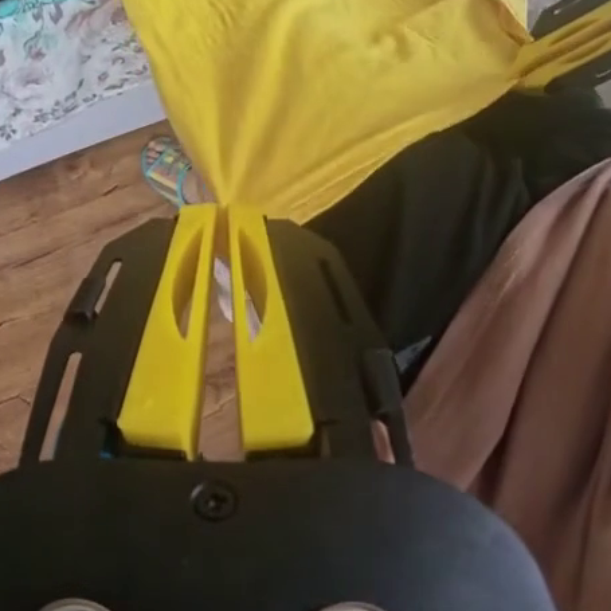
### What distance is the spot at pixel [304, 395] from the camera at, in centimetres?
Around 7.5 cm

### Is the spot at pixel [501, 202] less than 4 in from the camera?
No

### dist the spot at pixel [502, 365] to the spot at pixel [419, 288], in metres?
Around 0.066 m

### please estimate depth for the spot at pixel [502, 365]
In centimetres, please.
Around 20.1 cm

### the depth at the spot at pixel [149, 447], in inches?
Around 2.6 in

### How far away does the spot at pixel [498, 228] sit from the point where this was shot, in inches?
Around 9.3 in

